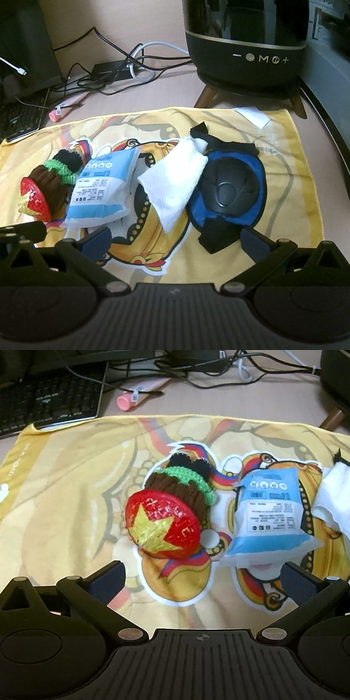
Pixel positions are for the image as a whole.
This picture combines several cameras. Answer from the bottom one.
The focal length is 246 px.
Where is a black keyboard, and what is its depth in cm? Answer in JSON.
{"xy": [29, 410], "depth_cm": 33.8}
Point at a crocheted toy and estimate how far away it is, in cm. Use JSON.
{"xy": [175, 508], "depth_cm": 20.0}
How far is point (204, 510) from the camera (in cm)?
23.2
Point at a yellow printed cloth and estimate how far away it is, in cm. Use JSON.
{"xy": [55, 491], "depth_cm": 27.9}
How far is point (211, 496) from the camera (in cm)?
25.4
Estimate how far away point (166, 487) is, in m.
0.220
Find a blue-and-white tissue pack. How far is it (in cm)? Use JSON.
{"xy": [270, 514], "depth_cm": 22.0}
